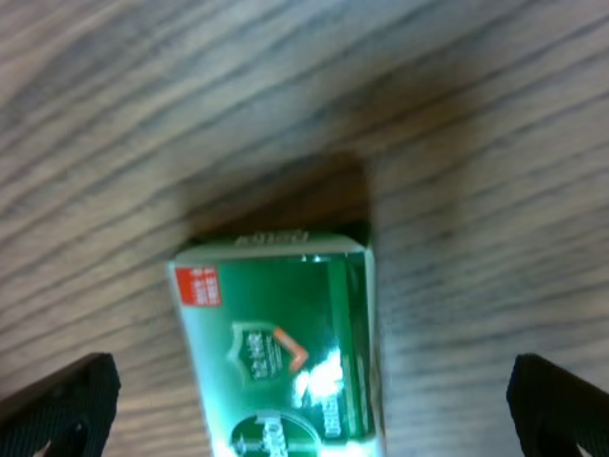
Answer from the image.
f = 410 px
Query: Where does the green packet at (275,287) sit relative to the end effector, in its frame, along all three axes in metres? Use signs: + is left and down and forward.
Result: (+0.008, -0.013, +0.018)
